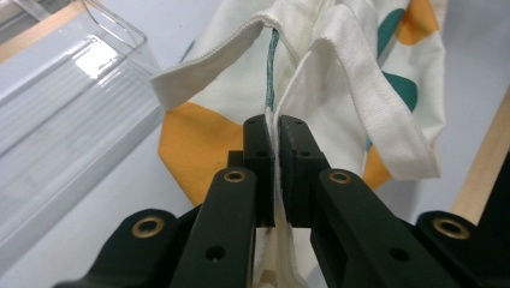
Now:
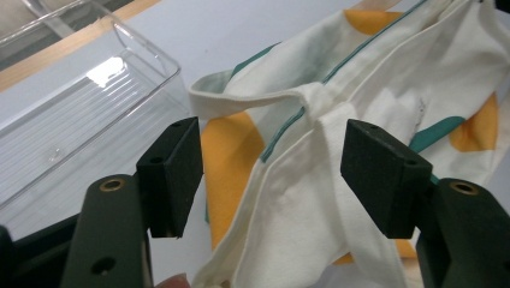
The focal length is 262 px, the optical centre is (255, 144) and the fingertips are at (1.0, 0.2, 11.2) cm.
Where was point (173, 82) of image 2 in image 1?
[140, 51]
